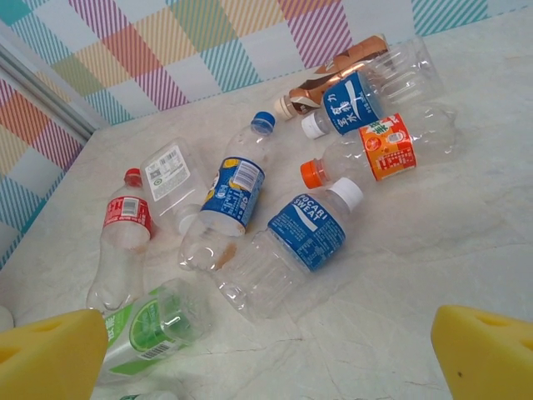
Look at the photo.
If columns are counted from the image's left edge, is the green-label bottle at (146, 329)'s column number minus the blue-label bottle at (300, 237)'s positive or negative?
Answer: Negative
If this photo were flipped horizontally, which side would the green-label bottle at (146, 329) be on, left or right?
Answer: Right
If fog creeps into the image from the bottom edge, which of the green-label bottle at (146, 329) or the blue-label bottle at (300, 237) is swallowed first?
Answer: The green-label bottle
